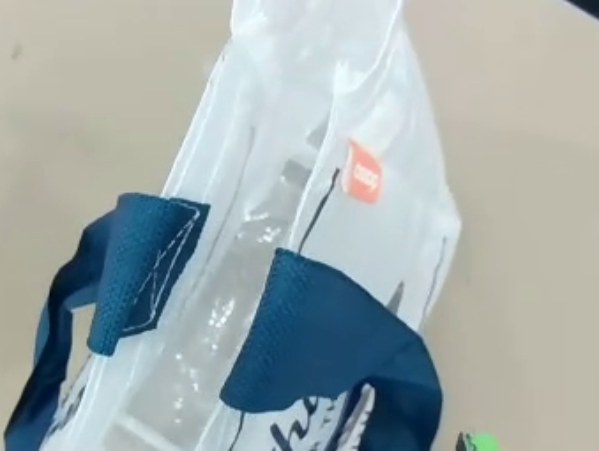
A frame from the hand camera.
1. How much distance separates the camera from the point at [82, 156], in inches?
17.1 inches
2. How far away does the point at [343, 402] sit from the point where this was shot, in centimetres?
26.7 centimetres
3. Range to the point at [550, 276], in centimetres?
42.3 centimetres
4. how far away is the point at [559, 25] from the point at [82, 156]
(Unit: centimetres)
35.0 centimetres
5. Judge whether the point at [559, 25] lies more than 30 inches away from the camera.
no
